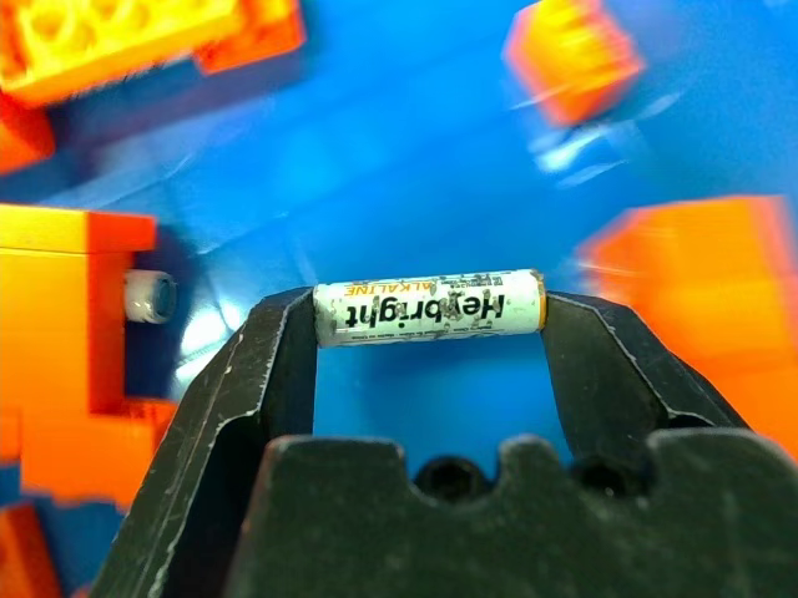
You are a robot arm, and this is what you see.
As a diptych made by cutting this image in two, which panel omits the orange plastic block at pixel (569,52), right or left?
left
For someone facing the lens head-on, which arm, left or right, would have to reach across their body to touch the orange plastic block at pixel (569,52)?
right
